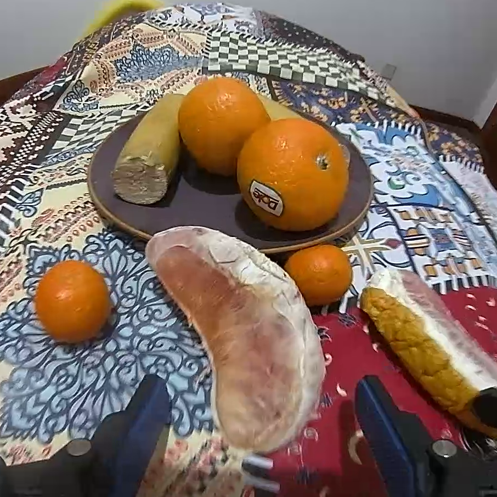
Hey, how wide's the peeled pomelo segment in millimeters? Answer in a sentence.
In reality, the peeled pomelo segment is 44 millimetres wide.

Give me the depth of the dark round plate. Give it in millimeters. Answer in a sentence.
The camera is separated from the dark round plate by 201 millimetres.

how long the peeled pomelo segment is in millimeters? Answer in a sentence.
End to end, the peeled pomelo segment spans about 92 millimetres.

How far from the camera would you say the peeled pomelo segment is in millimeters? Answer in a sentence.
The peeled pomelo segment has a depth from the camera of 126 millimetres.

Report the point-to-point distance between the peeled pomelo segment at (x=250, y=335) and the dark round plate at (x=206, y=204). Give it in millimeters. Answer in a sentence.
The direct distance between the peeled pomelo segment and the dark round plate works out to 108 millimetres.

